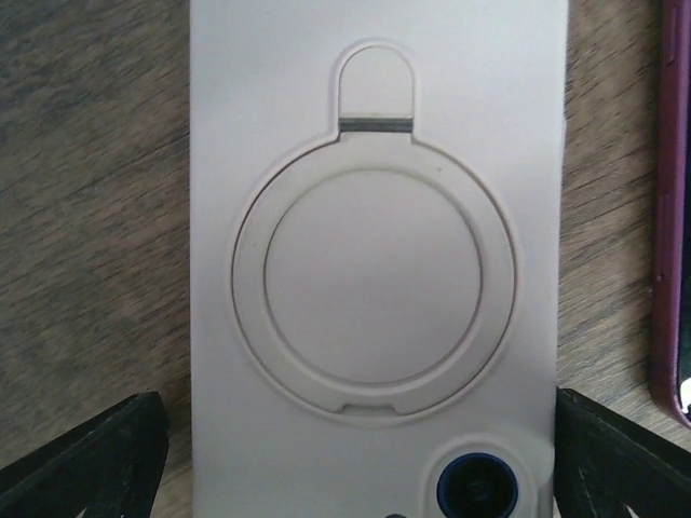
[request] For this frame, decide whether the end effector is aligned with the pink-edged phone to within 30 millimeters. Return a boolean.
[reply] false
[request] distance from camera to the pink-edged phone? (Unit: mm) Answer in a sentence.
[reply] It's about 89 millimeters away.
